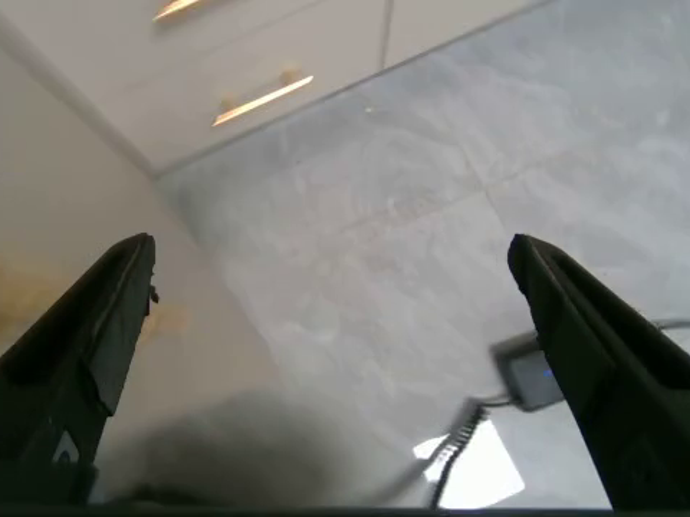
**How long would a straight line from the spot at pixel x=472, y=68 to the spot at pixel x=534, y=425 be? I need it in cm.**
Approximately 64.9 cm

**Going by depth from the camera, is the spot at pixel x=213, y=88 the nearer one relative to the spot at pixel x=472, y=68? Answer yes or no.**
Yes

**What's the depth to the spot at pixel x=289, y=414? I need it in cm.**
Approximately 78.8 cm

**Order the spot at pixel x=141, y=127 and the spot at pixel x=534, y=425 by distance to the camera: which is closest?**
The spot at pixel x=141, y=127

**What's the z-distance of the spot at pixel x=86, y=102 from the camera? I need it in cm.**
Approximately 55.8 cm

